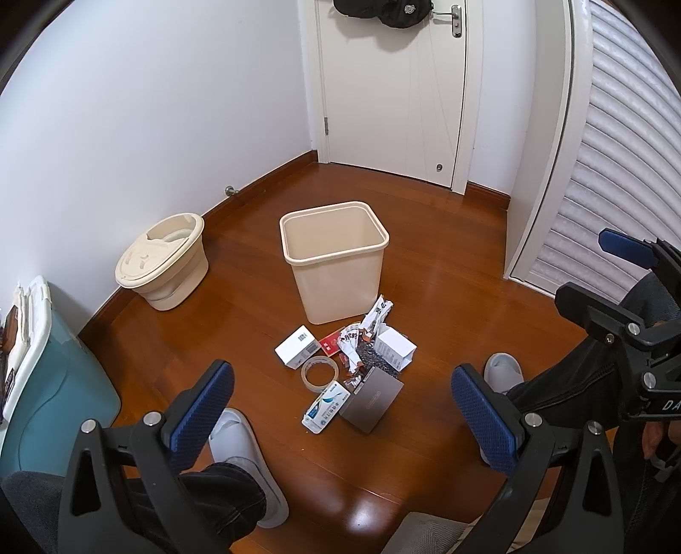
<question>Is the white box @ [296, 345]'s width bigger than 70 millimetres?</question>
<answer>yes</answer>
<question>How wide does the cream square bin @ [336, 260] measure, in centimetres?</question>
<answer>20.6</answer>
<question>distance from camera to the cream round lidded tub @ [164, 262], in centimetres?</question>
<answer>66.3</answer>
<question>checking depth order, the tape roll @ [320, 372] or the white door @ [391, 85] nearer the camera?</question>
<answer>tape roll</answer>
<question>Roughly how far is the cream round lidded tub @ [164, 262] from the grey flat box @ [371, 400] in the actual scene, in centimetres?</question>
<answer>69.2</answer>
